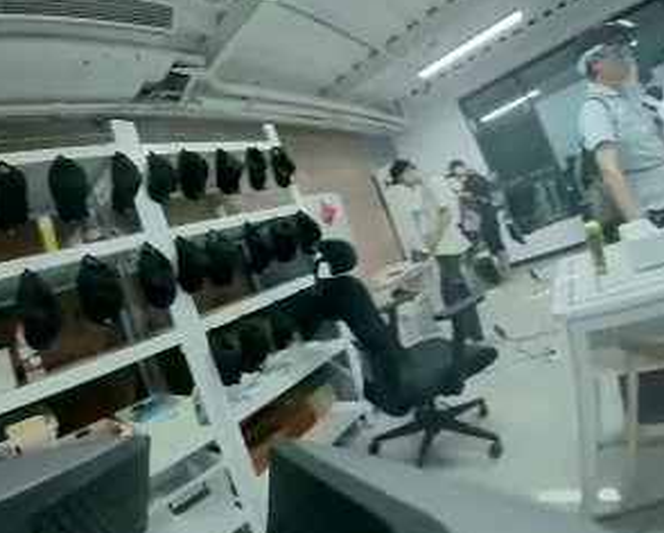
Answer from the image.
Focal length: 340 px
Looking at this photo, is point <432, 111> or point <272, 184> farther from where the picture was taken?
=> point <432, 111>
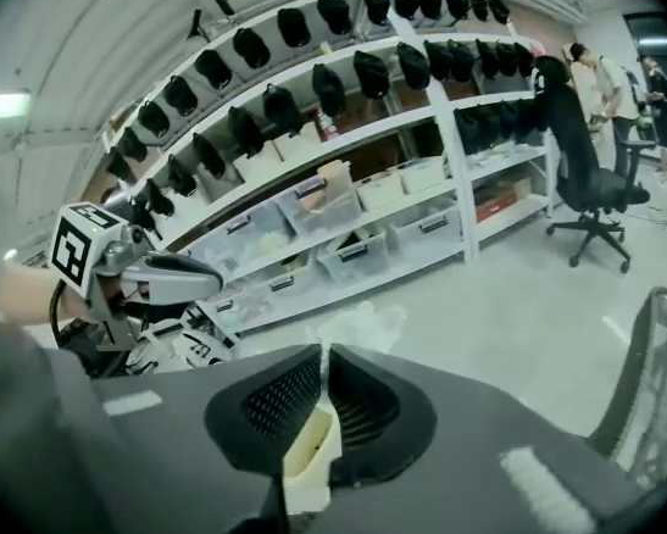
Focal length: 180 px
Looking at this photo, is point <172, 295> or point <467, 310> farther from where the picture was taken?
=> point <467, 310>
